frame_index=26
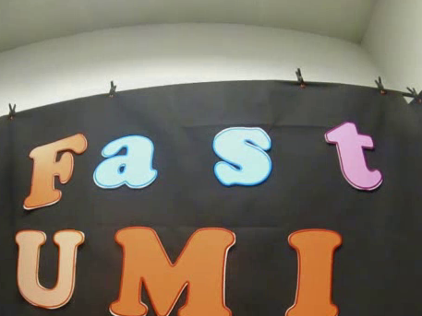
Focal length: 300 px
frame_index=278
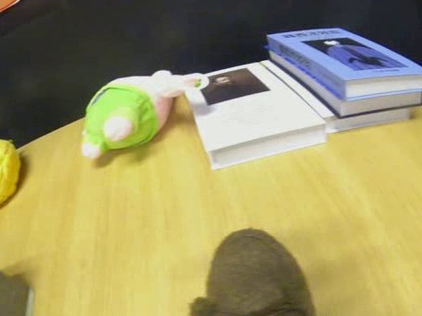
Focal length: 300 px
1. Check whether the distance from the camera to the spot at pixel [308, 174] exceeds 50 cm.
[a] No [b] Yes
a
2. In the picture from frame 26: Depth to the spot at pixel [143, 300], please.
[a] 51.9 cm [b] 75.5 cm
b
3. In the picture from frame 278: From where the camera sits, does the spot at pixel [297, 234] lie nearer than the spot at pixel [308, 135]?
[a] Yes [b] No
a
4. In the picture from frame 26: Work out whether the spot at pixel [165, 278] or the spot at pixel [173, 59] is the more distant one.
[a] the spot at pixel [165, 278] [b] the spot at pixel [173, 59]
b
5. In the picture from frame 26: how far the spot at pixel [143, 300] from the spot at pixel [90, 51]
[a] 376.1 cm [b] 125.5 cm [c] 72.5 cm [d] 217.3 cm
d
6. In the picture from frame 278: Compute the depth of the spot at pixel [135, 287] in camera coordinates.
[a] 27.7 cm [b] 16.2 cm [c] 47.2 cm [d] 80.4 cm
a
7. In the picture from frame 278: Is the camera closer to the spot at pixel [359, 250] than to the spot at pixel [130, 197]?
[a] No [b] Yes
b
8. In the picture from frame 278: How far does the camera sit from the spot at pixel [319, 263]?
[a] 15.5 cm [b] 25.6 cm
b
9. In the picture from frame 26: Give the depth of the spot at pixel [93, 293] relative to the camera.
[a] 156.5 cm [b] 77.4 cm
b
